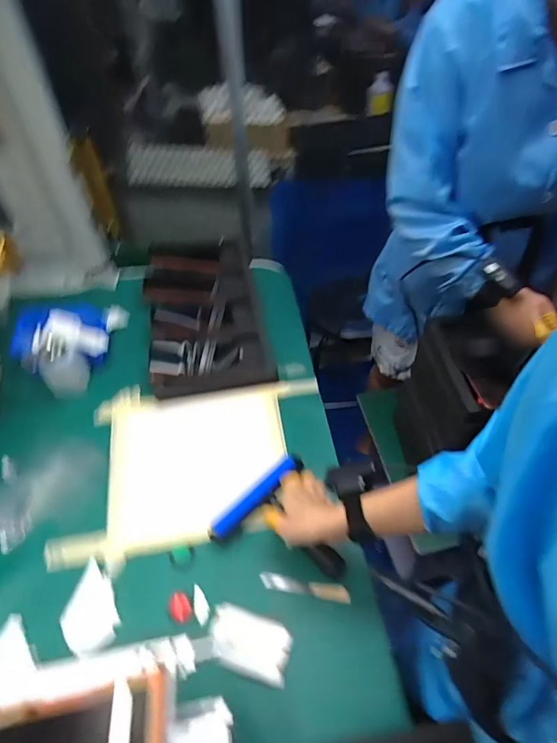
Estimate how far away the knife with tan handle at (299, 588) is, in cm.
58.1
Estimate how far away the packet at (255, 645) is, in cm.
52.9
